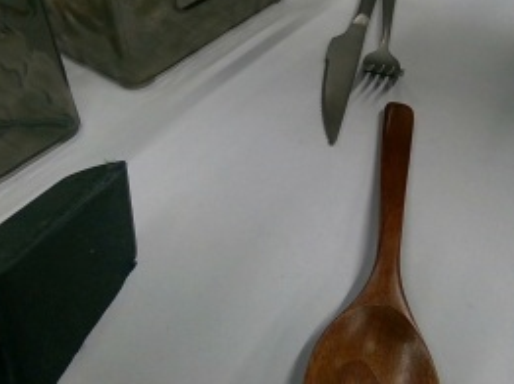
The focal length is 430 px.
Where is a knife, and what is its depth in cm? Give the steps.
Location: (348, 44)
Opposite edges: (328, 47), (360, 56)
Size in the image = sqrt((360 - 328)**2 + (56 - 47)**2) = 33 px
Actual size ~ 2.1 cm
Depth = focal length * actual size / size in the image = 430 * 2.1 / 33 = 27.4 cm
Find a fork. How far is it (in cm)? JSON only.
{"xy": [379, 65], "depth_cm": 26.0}
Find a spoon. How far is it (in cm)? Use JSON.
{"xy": [371, 349], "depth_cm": 13.2}
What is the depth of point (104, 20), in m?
0.20
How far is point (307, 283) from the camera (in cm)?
16.0
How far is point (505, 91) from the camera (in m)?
0.26
